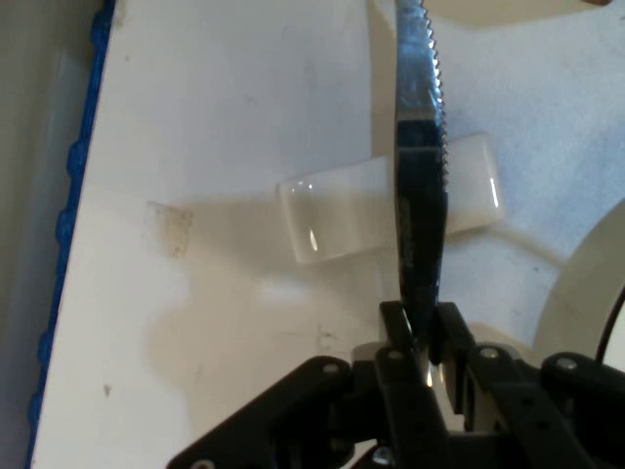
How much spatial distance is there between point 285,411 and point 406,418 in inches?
0.99

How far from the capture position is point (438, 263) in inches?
6.67

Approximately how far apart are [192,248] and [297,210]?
0.160 feet

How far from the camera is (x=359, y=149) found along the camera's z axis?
0.22 metres

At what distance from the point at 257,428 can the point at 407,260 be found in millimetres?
75

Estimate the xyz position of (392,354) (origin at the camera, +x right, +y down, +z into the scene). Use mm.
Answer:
(18, 28, 138)

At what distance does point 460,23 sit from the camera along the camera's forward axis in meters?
0.21

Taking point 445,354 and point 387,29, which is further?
point 387,29

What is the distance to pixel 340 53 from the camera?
217 millimetres

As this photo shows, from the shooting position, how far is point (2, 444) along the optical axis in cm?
46.6

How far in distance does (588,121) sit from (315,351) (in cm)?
12.7

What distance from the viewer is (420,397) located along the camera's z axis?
11.2 cm

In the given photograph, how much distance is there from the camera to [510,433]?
0.10m

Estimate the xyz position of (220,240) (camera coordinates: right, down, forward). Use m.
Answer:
(-0.036, 0.003, 0.227)

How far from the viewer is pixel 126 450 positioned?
0.24 m

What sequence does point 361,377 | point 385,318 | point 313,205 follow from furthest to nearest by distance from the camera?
point 313,205, point 385,318, point 361,377

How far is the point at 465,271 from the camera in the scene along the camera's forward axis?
0.21m

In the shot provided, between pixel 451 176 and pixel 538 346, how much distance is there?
0.07 metres

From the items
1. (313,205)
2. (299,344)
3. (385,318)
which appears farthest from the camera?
(299,344)

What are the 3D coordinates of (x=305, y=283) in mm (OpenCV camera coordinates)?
(-3, 19, 223)

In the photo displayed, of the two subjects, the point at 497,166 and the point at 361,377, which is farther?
the point at 497,166

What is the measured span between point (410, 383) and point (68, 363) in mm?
170

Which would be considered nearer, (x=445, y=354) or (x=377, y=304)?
(x=445, y=354)
